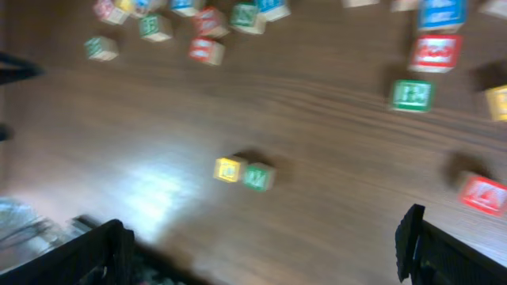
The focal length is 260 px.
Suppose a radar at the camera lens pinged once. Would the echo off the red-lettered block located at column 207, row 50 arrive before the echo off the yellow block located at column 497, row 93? No.
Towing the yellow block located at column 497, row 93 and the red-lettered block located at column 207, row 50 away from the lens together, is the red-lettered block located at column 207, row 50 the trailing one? No.
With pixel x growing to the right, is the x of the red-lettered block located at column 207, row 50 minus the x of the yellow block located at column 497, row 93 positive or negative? Negative.
